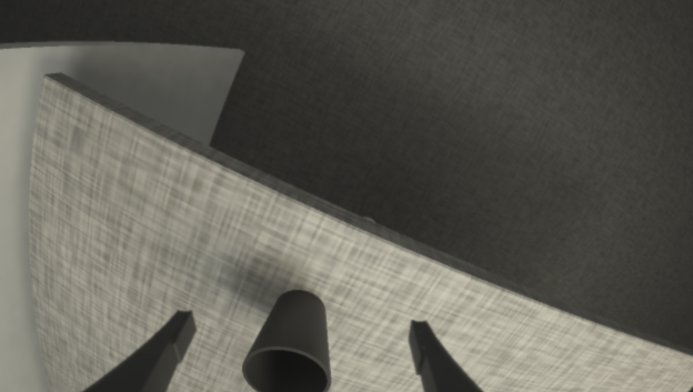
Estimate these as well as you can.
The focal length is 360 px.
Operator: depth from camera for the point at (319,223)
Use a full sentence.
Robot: Looking through the camera, the point at (319,223) is about 29.1 centimetres away.
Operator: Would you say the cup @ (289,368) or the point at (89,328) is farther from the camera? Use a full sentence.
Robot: Out of the cup @ (289,368) and the point at (89,328), the one further from the camera is the point at (89,328).
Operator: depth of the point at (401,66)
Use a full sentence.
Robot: The z-distance from the camera to the point at (401,66) is 104.8 centimetres.
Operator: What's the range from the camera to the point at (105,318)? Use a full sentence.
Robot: The camera is separated from the point at (105,318) by 34.6 centimetres.
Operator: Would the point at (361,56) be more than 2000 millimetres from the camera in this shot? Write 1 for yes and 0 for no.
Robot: 0
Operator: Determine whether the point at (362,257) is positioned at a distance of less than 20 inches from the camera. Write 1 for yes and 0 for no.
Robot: 1
